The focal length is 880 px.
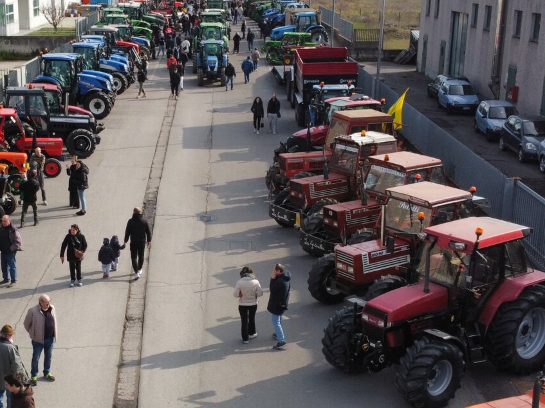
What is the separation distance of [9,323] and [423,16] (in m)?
37.4

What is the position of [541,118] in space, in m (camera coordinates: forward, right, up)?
(29.10, 8.30, 2.65)

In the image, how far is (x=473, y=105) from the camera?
34.6 metres

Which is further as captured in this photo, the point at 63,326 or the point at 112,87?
the point at 112,87

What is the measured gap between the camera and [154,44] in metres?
54.4

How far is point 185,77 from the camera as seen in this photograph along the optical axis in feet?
144

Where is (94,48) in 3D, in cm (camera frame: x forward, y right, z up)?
(3874, -788, 694)

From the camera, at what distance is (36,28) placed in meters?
65.5

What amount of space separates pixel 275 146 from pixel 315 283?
13410mm

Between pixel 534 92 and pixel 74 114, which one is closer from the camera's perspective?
pixel 74 114

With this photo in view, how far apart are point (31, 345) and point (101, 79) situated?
21120 mm

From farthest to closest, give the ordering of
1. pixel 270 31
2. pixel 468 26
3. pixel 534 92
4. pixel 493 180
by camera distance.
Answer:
pixel 270 31 > pixel 468 26 > pixel 534 92 > pixel 493 180

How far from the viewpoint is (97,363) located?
40.3 ft

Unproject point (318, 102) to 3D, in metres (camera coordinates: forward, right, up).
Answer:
(27.85, 1.37, 3.14)

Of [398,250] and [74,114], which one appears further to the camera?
[74,114]

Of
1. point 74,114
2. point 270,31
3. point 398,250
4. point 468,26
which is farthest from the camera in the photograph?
point 270,31

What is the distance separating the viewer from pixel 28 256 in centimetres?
1689

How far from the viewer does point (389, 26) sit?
70368 millimetres

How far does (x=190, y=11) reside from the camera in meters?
76.7

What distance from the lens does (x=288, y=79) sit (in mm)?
37037

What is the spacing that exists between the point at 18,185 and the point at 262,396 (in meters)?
10.4

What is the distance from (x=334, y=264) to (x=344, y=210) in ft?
7.26

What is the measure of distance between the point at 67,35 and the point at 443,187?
150 ft
